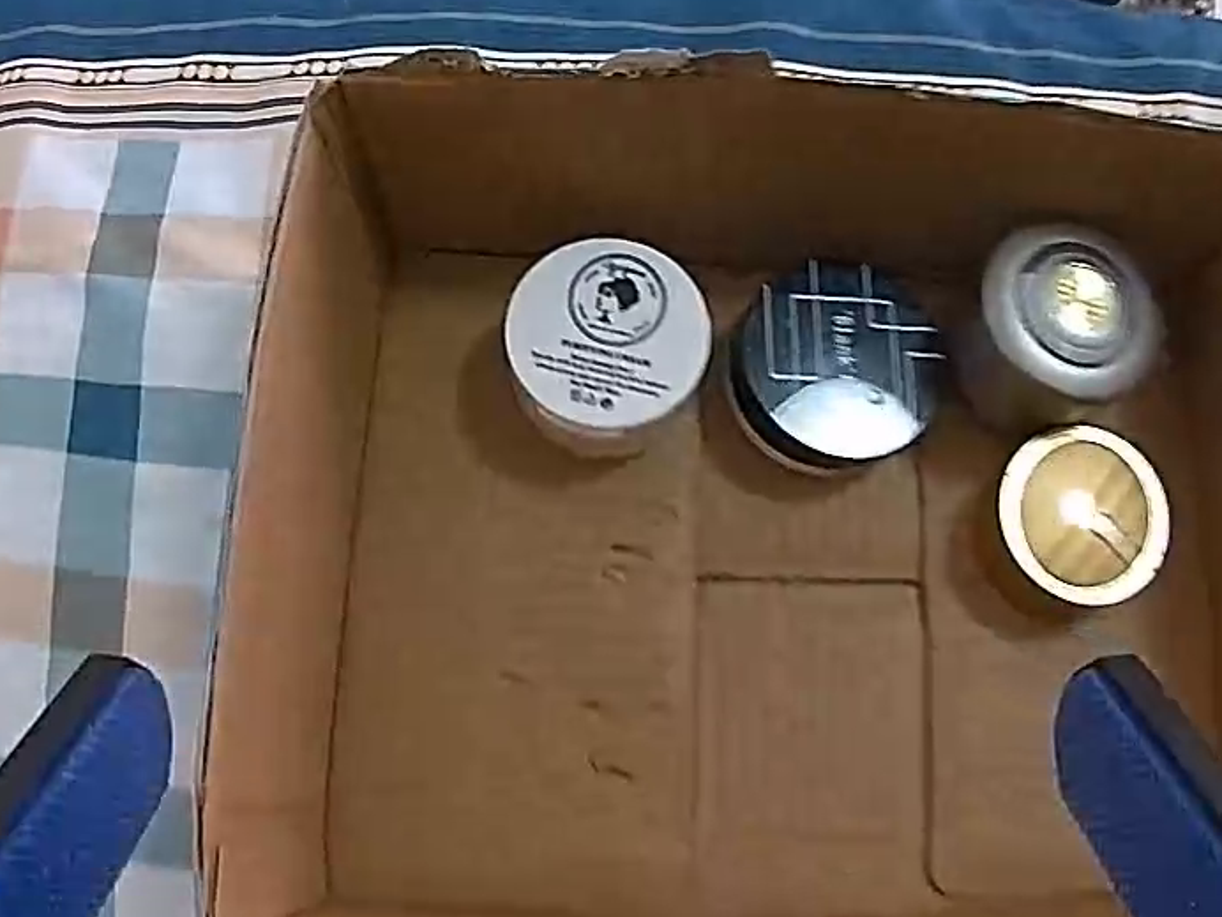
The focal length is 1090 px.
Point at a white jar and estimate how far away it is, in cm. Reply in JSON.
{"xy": [610, 343], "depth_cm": 35.3}
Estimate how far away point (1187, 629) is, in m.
0.35
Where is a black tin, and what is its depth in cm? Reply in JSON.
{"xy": [834, 364], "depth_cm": 36.5}
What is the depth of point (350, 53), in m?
0.44
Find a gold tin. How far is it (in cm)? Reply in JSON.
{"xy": [1081, 515], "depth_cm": 34.1}
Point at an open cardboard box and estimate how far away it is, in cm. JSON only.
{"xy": [283, 523], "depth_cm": 29.2}
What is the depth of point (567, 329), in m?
0.35
